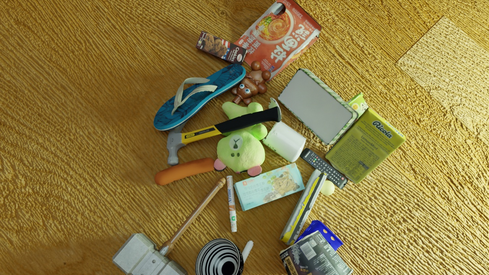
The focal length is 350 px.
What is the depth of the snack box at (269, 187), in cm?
92.3
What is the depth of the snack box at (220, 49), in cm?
101.8
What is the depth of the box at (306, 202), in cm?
90.9
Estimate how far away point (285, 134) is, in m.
0.91
